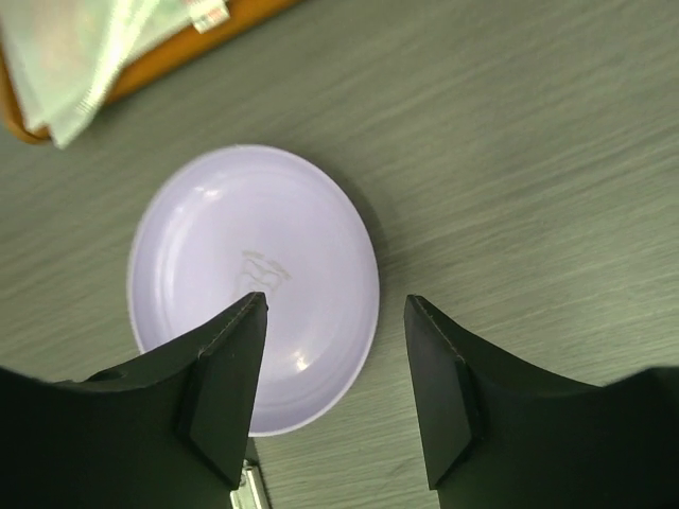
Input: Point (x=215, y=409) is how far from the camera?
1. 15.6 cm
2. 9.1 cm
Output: 2
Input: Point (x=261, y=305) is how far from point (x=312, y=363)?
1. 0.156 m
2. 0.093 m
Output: 1
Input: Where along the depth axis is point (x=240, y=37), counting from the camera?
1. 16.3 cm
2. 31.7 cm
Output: 2
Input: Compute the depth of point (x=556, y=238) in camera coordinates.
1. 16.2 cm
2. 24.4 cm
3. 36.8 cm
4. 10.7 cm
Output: 2
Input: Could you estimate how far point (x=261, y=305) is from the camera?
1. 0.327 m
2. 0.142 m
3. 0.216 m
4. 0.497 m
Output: 2
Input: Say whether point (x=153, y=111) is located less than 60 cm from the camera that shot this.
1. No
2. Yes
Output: 2
